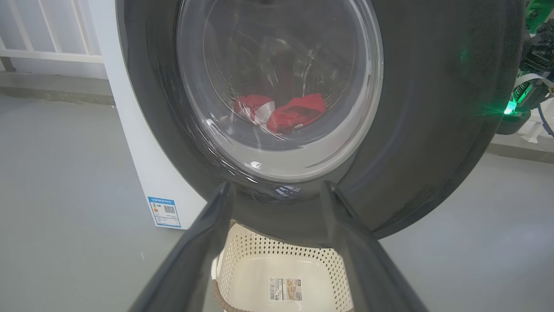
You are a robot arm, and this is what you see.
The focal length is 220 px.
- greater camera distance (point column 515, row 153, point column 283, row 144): Point column 515, row 153.
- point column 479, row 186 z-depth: 38.2 inches.
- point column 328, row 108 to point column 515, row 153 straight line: 58.8 inches.
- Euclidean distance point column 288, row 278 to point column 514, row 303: 24.4 inches.
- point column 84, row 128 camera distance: 42.5 inches.
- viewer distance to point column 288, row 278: 21.5 inches.
